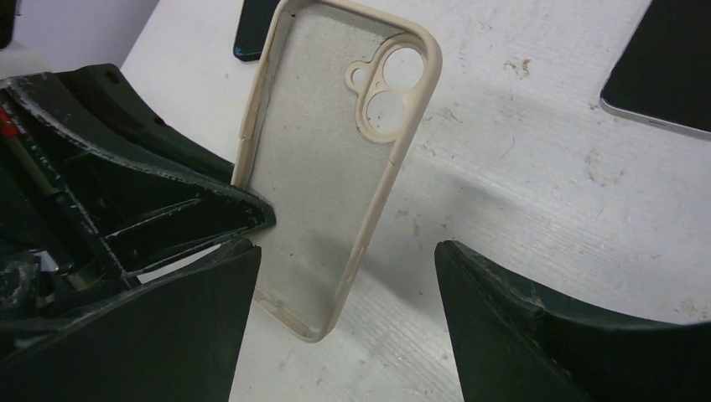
Of pixel 160,229 and pixel 129,372, which one is farther from the camera? Answer in a sentence. -> My answer is pixel 160,229.
I'd like to know how much farther pixel 228,104 is than pixel 480,143 from where the camera is. Tell me briefly. -> Close to 13.8 centimetres.
How far does the camera sit from pixel 46,217? Tell me briefly. -> Depth: 16.2 centimetres.
Is the camera closer to pixel 431,143 than to pixel 580,146? -> nope
